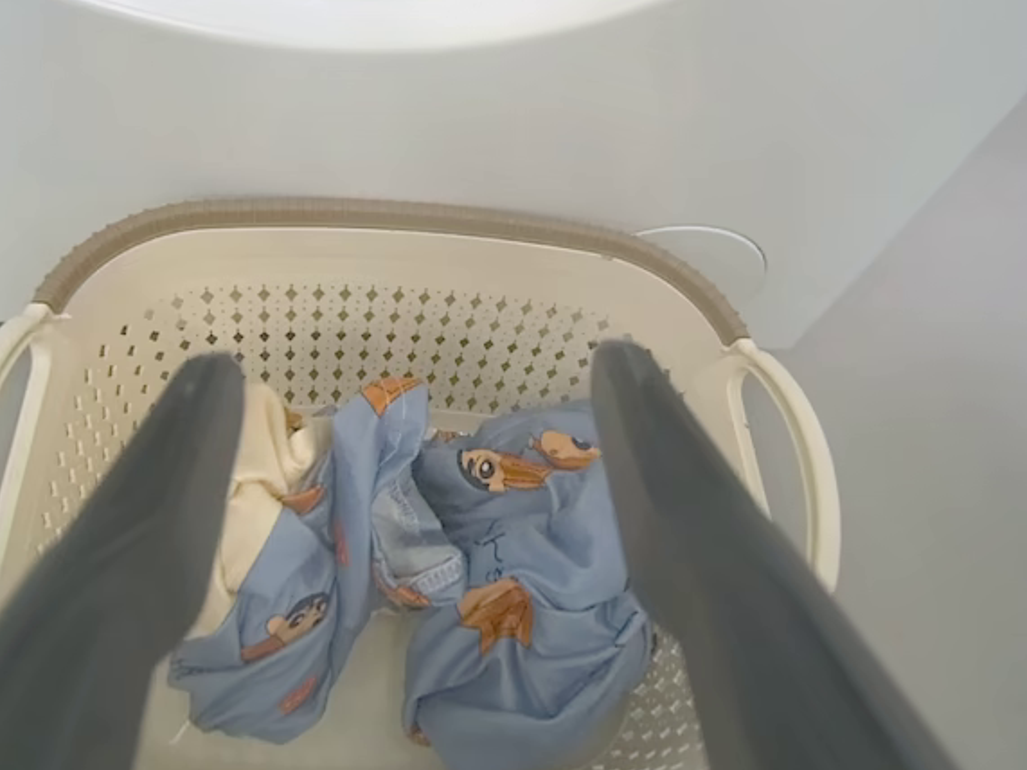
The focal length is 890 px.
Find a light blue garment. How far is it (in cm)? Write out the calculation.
Pixel: (509, 706)
Edge pixels: (463, 438), (552, 769)
Apparent size = sqrt((552 - 463)^2 + (769 - 438)^2) = 343 px
Actual size: about 13.9 cm
Depth = focal length * actual size / apparent size = 890 * 13.9 / 343 = 36.1 cm
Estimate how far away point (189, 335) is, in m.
0.409
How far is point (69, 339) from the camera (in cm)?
34.3
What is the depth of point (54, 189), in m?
0.370
